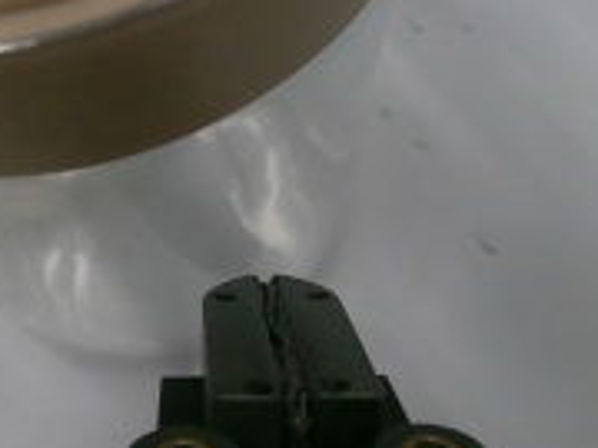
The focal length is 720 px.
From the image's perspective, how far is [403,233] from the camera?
5.74 inches

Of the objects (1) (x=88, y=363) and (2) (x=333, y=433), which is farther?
(1) (x=88, y=363)

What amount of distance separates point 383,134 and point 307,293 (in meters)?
0.065

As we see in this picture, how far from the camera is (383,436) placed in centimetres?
7.1

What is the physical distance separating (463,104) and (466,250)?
0.108 ft

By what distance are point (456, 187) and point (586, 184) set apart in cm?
2.5

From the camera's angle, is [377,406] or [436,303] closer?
[377,406]

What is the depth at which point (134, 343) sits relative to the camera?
0.134 metres

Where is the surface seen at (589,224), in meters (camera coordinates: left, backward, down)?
(-0.055, -0.148, 0.000)

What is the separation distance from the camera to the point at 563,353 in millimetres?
137

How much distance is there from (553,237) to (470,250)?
1.6 centimetres

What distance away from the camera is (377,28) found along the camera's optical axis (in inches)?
6.43

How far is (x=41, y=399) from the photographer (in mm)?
129

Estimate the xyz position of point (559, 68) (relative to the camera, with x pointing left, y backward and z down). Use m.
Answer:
(-0.054, -0.163, -0.032)

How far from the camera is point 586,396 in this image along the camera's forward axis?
0.439ft

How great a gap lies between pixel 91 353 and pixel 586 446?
91 millimetres

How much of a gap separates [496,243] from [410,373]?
0.031 m

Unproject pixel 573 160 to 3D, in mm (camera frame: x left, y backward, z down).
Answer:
(-54, -154, -12)

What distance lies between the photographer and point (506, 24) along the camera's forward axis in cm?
16.7

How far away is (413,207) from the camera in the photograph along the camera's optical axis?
148 millimetres
